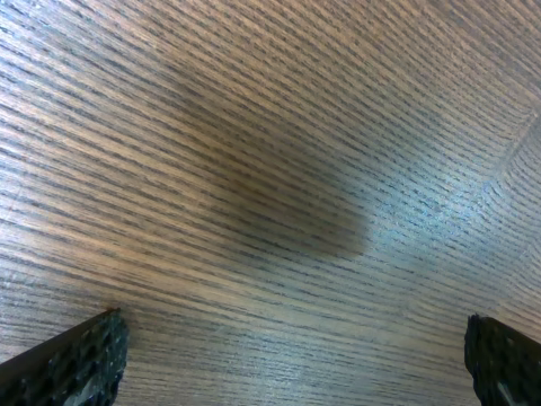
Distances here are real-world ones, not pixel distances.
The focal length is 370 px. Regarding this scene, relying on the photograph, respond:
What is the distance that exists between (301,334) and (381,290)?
0.030 metres

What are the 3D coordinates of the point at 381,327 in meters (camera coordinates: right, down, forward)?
(0.039, 0.044, 0.126)

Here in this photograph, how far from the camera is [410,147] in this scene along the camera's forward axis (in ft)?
0.334

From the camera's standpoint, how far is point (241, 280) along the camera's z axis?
0.105 meters

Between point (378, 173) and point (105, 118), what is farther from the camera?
point (378, 173)

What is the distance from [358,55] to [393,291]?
0.076 m

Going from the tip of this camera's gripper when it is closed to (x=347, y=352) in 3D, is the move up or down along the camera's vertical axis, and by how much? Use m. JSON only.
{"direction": "down", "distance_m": 0.018}

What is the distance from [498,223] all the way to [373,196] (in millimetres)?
53

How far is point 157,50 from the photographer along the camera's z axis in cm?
7.9

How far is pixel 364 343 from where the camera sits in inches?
4.98

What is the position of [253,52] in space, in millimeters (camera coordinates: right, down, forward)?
(-4, -34, 84)

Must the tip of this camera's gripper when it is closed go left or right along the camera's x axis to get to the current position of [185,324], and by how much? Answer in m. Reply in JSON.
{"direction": "left", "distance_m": 0.031}

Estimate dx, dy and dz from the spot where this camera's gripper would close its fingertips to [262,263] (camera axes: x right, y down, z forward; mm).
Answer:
(-9, -17, 10)

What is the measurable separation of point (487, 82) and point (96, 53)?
3.97 inches

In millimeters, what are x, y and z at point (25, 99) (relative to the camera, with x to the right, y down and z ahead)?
(-49, -21, 77)

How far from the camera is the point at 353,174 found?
3.97 inches

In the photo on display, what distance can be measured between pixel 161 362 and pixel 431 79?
4.36 inches

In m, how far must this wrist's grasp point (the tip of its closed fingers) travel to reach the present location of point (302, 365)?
0.036

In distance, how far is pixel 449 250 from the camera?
0.120 metres

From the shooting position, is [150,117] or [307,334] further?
[307,334]

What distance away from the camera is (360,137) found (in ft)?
0.319

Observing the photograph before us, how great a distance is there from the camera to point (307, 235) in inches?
4.12

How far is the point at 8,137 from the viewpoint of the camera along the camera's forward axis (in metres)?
0.079

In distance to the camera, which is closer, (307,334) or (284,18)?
(284,18)

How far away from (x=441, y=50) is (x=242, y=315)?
9.3 centimetres
